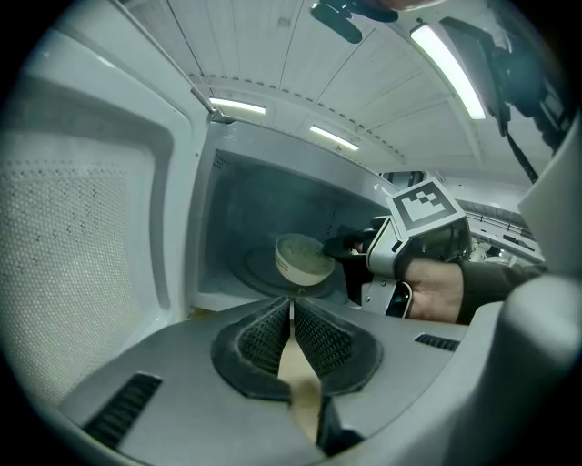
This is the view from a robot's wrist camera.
| depth of the point at x=175, y=239 | 99 mm |
| sensor-to-point at x=398, y=145 distance | 2321 mm |
| the point at x=398, y=121 → the point at x=398, y=145 length | 834 mm |
| estimated depth of the point at x=366, y=191 | 161 mm |
| the point at x=398, y=121 observed depth | 1660 mm |
